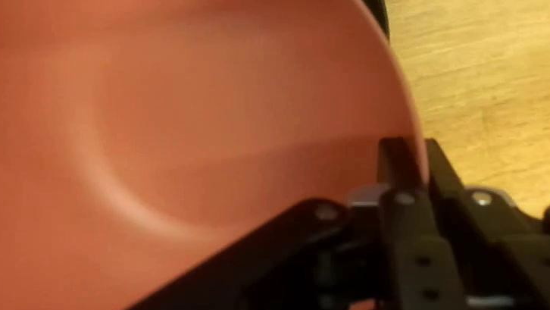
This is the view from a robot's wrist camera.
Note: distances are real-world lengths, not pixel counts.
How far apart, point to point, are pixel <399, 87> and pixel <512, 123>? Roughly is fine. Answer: That's roughly 9 inches.
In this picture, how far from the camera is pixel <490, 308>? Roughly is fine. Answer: The camera is 4 inches from pixel <490, 308>.
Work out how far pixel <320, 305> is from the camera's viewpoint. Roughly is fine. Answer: Its depth is about 5 inches.
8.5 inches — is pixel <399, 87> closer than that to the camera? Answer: yes
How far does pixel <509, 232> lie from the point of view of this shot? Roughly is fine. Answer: Estimated at 4 inches.
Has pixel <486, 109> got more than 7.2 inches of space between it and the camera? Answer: yes
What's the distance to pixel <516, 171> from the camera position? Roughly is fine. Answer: It's roughly 14 inches from the lens.
